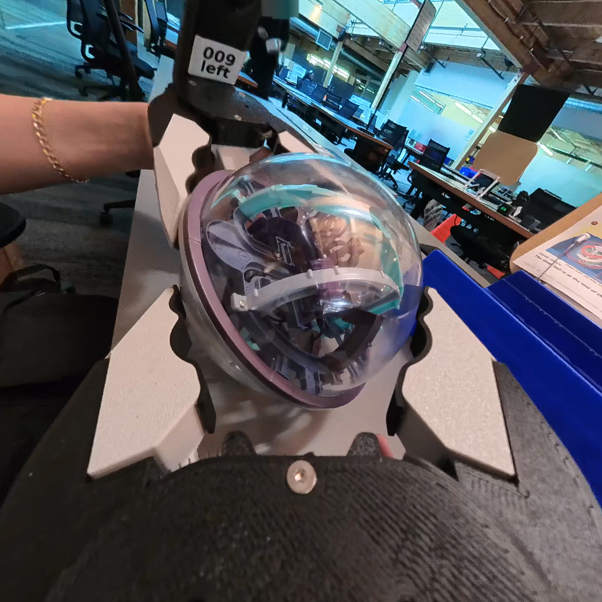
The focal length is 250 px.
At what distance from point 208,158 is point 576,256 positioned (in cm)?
50.9

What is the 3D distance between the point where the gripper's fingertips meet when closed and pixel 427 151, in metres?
5.012

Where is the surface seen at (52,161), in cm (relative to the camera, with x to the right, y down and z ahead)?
(-23.5, -13.1, 23.9)

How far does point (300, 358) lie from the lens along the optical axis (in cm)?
11.0

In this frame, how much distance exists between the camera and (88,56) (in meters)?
2.325

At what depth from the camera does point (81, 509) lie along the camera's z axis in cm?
4.8

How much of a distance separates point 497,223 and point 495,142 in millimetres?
527

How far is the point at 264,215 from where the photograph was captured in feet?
0.379

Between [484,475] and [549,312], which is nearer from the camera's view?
[484,475]

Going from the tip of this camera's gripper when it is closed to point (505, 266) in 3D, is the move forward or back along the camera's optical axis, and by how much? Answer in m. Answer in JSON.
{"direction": "forward", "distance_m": 1.884}

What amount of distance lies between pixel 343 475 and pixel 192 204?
0.124m

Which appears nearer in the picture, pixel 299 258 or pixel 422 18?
pixel 299 258

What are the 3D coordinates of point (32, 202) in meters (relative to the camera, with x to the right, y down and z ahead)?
(-1.330, -0.489, 1.252)

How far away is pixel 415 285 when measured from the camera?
125 millimetres

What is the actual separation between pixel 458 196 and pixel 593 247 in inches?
64.14

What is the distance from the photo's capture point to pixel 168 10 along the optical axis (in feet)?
14.340

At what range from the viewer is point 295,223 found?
0.112 m

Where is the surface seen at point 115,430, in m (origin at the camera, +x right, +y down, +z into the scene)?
(-0.045, 0.031, 0.061)

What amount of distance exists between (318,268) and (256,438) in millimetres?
129

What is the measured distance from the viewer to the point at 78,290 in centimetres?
100.0

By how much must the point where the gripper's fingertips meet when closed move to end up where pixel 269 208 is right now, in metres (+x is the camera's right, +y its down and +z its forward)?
(-0.014, -0.028, -0.037)

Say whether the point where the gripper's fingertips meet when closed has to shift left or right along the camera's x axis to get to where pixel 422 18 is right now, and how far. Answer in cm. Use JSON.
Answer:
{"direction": "right", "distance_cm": 121.5}

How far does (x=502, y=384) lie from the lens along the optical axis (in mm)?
73

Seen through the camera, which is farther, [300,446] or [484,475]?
[300,446]

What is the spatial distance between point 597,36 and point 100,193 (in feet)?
25.722

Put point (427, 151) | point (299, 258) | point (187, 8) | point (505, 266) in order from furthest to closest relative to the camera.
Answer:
1. point (427, 151)
2. point (505, 266)
3. point (187, 8)
4. point (299, 258)

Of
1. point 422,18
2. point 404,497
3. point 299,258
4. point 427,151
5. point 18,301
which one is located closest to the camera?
point 404,497
